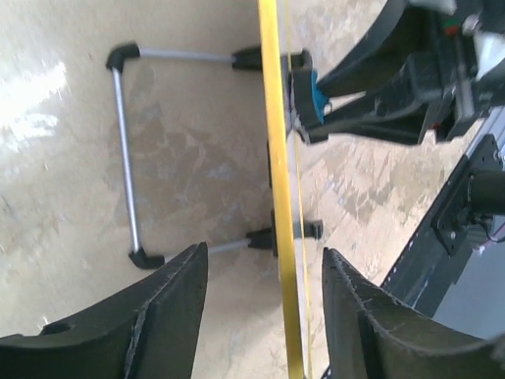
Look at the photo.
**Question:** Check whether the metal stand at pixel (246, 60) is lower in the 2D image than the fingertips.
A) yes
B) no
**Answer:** B)

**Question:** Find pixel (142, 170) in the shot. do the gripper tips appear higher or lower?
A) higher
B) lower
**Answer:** B)

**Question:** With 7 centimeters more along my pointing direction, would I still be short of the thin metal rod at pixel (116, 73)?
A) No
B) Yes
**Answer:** B)

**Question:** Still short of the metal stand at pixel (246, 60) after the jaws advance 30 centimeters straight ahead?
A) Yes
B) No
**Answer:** B)

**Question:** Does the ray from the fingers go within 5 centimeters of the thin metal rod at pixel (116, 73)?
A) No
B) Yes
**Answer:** A)

